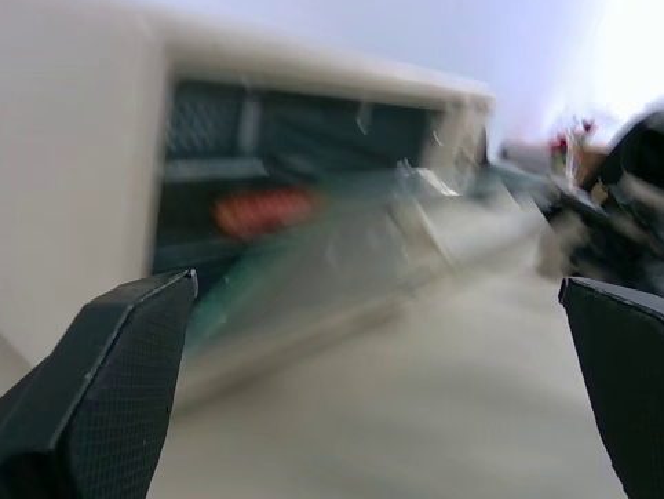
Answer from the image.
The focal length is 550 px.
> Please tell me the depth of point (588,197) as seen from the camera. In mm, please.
Approx. 342 millimetres.
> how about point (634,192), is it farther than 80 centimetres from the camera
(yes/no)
No.
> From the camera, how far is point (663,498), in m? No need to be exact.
Approx. 0.07 metres.
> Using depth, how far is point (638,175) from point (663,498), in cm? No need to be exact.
Approx. 30 centimetres.
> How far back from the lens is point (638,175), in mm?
Approx. 319 millimetres.
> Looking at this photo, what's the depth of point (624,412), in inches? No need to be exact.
Approx. 3 inches.
